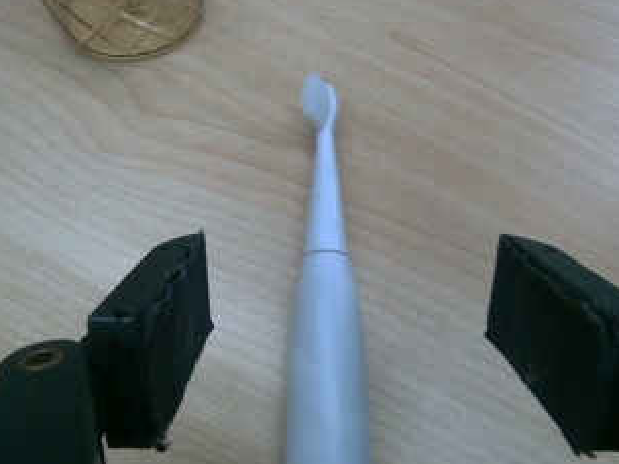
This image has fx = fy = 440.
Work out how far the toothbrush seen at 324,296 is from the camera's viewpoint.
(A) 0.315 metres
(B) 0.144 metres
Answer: B
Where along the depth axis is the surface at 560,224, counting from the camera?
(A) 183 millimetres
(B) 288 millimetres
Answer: A
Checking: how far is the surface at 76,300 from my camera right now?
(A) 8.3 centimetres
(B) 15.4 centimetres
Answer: B
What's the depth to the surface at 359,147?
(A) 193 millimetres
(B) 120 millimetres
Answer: A
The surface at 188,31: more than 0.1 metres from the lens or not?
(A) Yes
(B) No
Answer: A
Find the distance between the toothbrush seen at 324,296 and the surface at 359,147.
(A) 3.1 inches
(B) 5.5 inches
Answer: A
